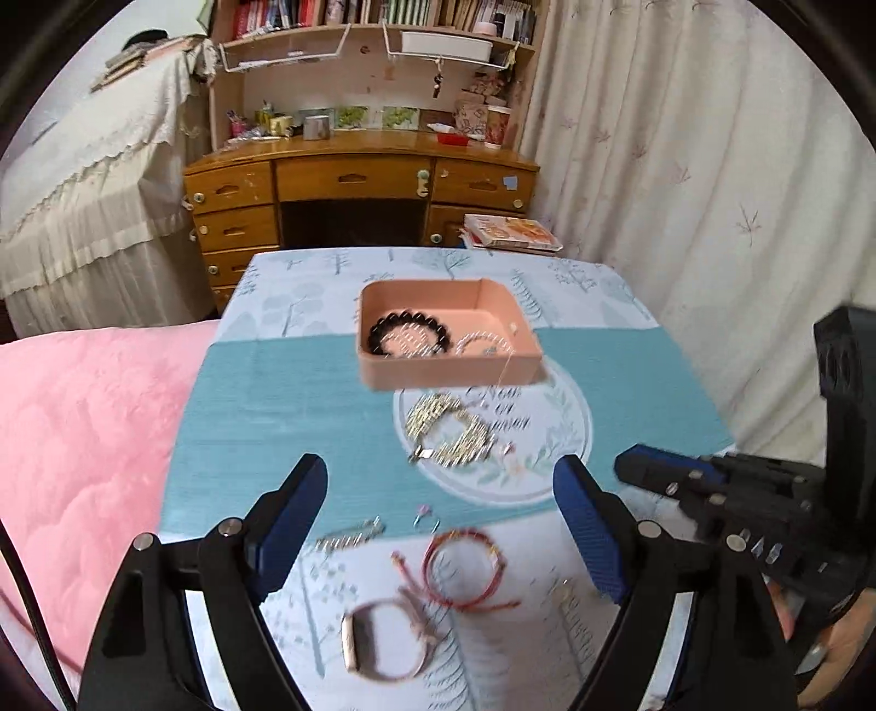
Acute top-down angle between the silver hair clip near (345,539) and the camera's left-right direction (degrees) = 29°
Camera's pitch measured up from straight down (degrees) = 45°
